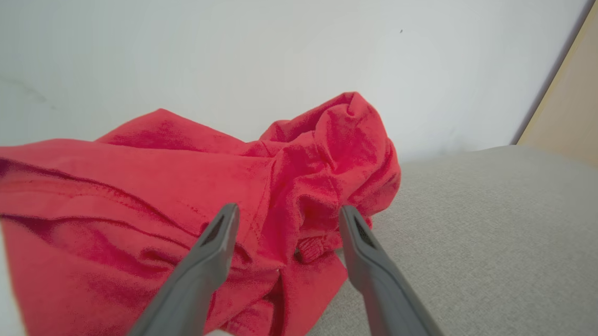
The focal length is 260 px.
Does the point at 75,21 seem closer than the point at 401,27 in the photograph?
Yes

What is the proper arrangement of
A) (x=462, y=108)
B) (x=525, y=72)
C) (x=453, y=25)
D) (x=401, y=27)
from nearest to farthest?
(x=401, y=27), (x=453, y=25), (x=462, y=108), (x=525, y=72)

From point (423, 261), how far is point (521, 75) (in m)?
0.841

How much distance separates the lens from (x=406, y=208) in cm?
27.0

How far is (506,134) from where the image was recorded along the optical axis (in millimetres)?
894

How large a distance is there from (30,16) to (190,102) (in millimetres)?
165

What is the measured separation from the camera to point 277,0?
1.111ft

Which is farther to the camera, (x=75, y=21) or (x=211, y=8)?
(x=211, y=8)

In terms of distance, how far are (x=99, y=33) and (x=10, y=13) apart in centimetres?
7.3

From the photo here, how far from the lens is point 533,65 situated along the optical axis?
759mm

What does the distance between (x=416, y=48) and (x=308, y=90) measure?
0.237 m

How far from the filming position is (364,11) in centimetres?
40.7

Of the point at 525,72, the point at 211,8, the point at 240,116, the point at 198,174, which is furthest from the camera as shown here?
the point at 525,72

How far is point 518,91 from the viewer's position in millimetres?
784

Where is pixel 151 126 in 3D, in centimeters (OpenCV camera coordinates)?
(-8.1, -2.2, 13.7)

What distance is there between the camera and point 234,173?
0.415 ft

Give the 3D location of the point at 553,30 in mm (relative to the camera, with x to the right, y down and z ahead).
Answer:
(706, -384, 723)

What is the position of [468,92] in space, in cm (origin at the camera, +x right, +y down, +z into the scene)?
(41.3, -18.4, 65.0)

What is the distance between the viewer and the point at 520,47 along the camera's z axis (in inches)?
26.64

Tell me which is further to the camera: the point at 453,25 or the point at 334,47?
the point at 453,25

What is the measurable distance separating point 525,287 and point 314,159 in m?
0.197

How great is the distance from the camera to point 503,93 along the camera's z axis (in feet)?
2.433

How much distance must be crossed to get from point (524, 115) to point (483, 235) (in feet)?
3.026
